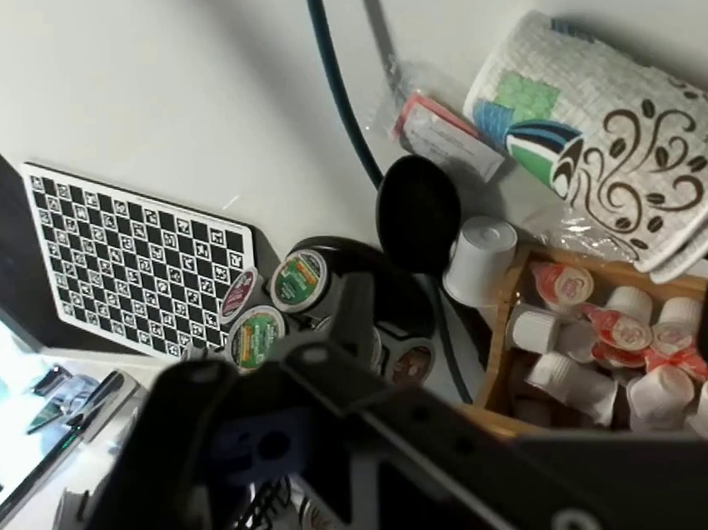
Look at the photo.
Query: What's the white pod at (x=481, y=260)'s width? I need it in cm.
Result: 3.7 centimetres
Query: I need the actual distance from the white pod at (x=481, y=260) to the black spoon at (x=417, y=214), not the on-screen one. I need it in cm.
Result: 5.0 centimetres
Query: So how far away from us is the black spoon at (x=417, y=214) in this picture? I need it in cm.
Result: 39.3 centimetres
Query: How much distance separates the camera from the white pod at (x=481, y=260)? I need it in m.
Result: 0.390 metres
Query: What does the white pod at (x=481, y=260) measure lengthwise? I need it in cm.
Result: 6.0 centimetres
